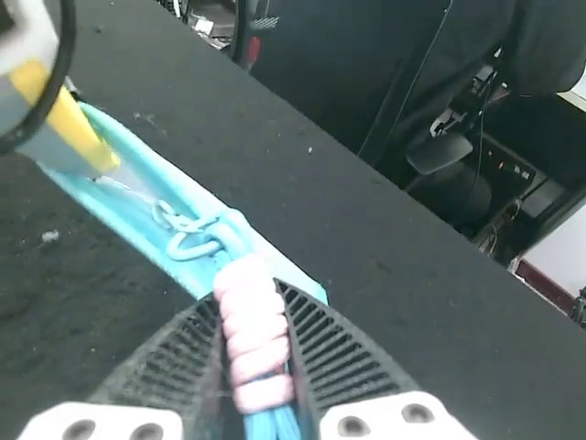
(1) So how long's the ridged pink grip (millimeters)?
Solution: approx. 40 mm
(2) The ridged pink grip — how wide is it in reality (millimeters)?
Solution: approx. 17 mm
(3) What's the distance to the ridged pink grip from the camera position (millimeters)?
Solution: approx. 109 mm
